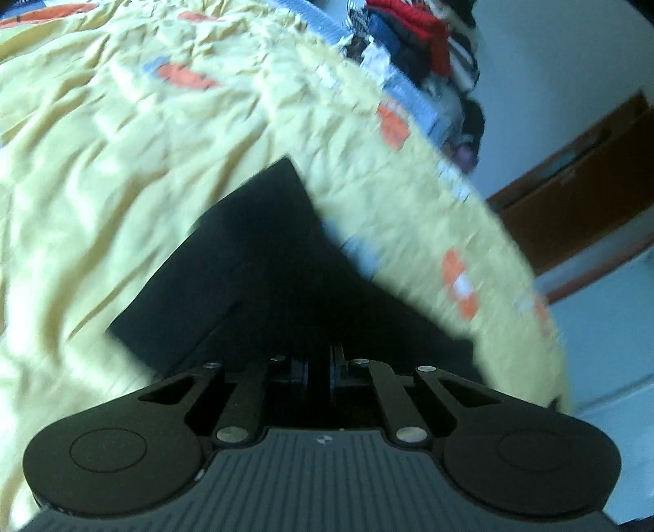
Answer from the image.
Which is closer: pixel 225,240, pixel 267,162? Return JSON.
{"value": "pixel 225,240"}
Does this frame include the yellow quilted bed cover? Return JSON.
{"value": true}
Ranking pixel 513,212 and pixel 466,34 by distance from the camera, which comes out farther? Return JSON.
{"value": "pixel 513,212"}
